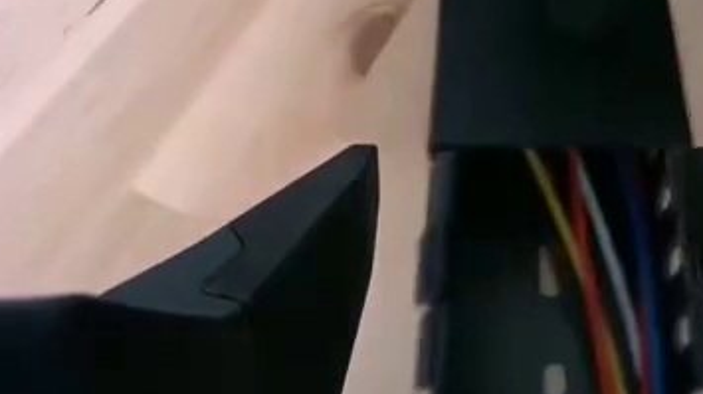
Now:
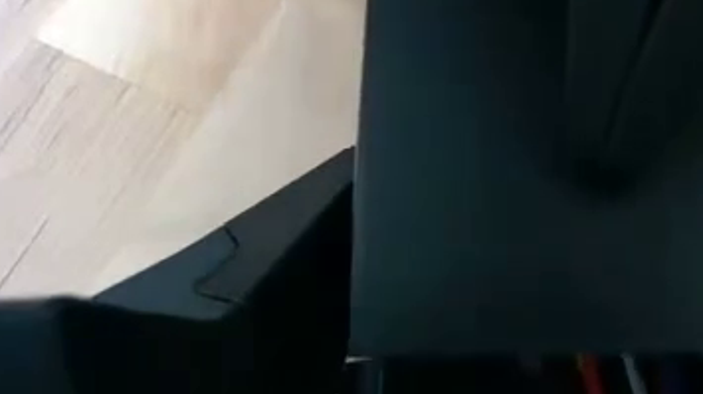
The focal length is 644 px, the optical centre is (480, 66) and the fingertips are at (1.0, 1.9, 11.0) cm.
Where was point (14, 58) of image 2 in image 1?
[111, 209]
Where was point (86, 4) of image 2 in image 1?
[167, 162]
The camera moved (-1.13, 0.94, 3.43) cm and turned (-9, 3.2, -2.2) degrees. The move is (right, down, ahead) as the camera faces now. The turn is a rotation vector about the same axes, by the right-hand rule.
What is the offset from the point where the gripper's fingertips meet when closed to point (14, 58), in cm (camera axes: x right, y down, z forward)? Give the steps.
Same point in image 1: (111, 209)
Lens distortion: small
Corrected for the turn = (111, 209) rotated by (9, -3.2, 2.2) degrees = (67, 94)
Disparity in x = 67 - 14 = 53 px
Pixels from centre = 67 - 480 = -413 px
Depth = (focal length * move right - pixels from centre * move ahead) / disparity = (644 * (-1.13) - (-413) * 3.43) / 53 = (-727.72 - (-1416.59)) / 53 = 688.87 / 53 = 13.0 cm
Right of the camera = (x - centre x) * depth / focal length = (14 - 480) * 13.0 / 644 = -9.4 cm
Down from the camera = (y - centre y) * depth / focal length = (58 - 66) * 13.0 / 644 = -0.2 cm
From the fingertips = (right, down, depth) - fingertips = (-9.4, -0.2, 13.0) - (1.0, 1.9, 11.0) = (-10.4, -2.1, 2.0) cm
Would closing now pinch that exact spot? no
